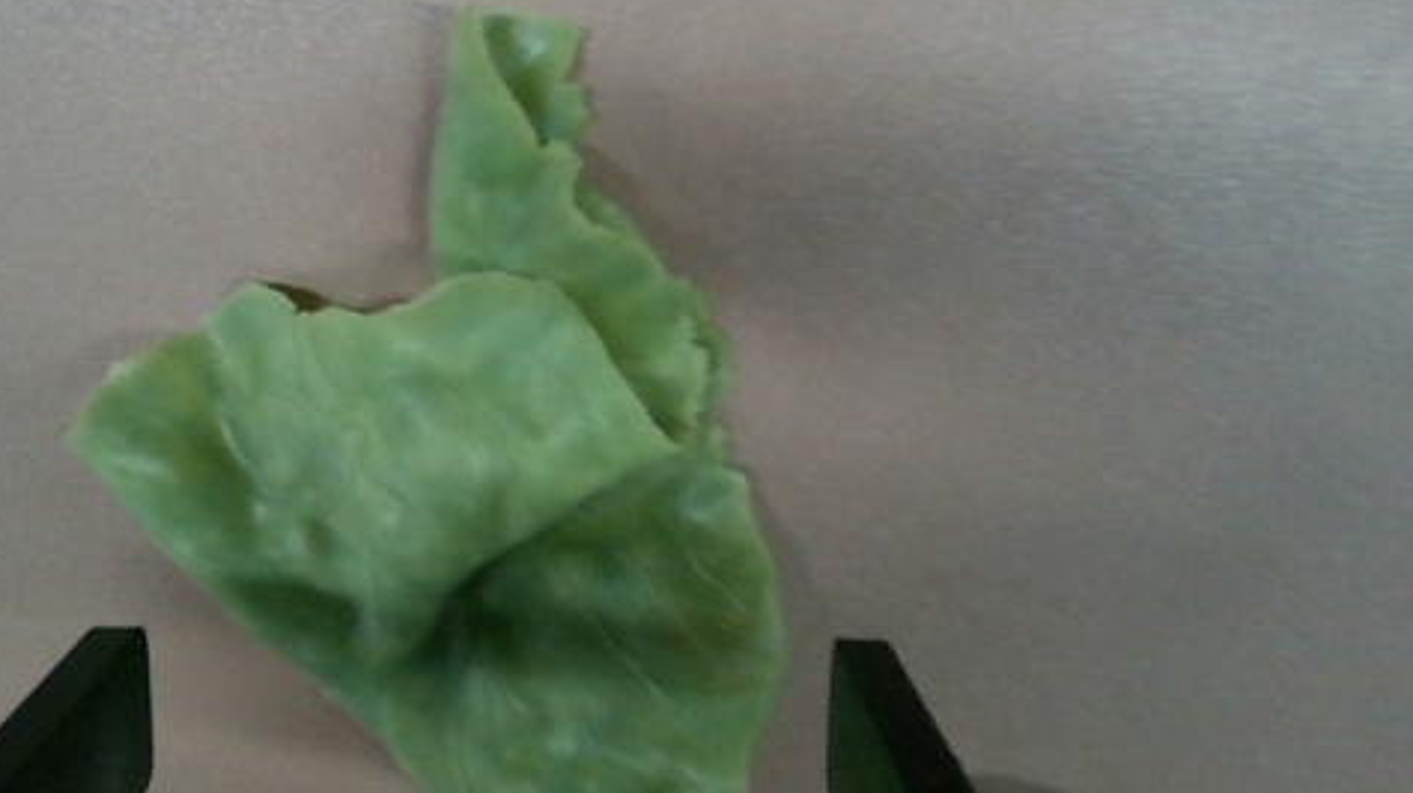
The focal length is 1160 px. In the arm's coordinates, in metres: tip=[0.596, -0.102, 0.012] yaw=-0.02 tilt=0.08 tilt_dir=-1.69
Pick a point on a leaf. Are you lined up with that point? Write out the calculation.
Leaf: pixel (496, 558)
Spot straight below the gripper: (493, 674)
Offset right in the picture ≈ 0.001 m
Offset up in the picture ≈ 0.017 m
Picture right, in the arm's axes = (cos(yaw), sin(yaw)) = (cos(-0.02), sin(-0.02)) = (1.000, -0.020)
Picture up, in the arm's axes = (-sin(yaw), cos(yaw)) = (0.020, 1.000)
Move = offset right · picture right + offset up · picture up = 0.001 · (1.000, -0.020) + 0.017 · (0.020, 1.000) = (0.001, 0.017) m
Goal = tip + move = (0.596, -0.102) + (0.001, 0.017) = (0.597, -0.085) m
Distance to move = √(0.001² + 0.017²) = 0.017 m
Lined up (within 0.02 m)? 0.017 < 0.02, so yes
